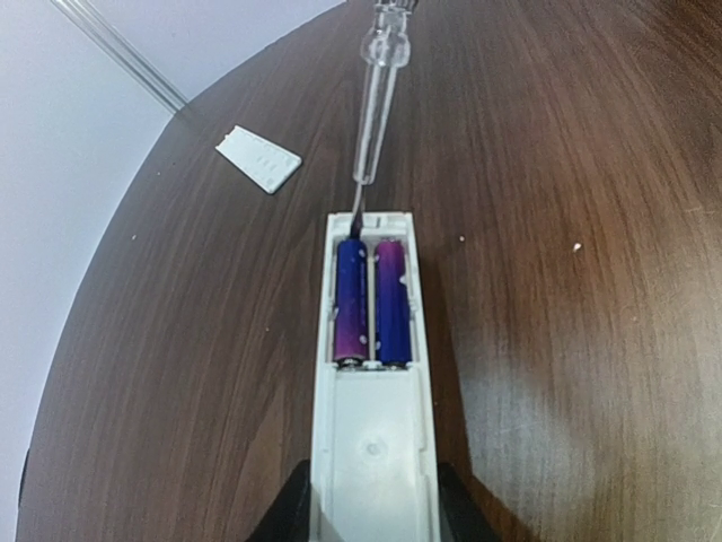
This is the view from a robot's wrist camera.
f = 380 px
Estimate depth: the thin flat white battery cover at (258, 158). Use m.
0.259m

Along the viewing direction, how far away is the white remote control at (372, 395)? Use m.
0.091m

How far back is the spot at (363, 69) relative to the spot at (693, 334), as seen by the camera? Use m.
0.175m

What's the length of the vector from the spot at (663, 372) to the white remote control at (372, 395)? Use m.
0.080m

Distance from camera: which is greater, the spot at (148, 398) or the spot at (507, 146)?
the spot at (148, 398)

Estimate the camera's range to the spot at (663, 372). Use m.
0.081m

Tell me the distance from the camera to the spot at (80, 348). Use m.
0.310m

